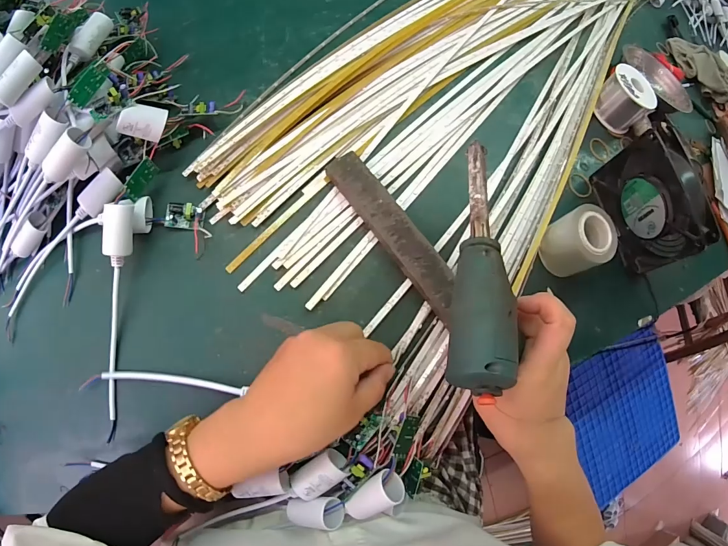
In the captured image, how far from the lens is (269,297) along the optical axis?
0.32m

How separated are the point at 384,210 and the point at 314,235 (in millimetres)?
63

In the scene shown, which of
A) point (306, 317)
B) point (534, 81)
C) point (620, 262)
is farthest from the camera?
point (534, 81)

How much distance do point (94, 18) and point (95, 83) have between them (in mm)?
79

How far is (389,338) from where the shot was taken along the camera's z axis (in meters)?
0.32

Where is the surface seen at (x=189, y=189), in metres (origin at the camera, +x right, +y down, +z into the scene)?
(-0.159, -0.077, 0.336)

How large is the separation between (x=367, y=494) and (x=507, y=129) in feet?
1.23

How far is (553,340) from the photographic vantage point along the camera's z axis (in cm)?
23.4

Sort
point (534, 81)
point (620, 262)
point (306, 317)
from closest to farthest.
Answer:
point (306, 317), point (620, 262), point (534, 81)

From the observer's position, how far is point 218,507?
0.28 metres

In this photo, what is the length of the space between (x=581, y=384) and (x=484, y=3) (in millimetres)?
802

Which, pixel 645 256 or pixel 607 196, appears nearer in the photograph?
pixel 645 256

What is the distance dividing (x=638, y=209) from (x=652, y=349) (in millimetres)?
827

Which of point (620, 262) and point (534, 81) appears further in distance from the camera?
point (534, 81)

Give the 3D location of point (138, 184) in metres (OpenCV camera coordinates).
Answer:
(-0.196, -0.078, 0.302)

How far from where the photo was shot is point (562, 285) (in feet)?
1.17

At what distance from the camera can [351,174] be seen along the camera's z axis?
0.34m

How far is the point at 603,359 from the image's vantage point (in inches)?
33.76

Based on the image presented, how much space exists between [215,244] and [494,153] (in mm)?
284

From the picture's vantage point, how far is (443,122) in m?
0.38

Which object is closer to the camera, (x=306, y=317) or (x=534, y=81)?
(x=306, y=317)

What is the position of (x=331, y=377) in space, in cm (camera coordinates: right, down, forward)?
(-1.9, 6.3, 23.5)

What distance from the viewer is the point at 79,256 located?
309 millimetres
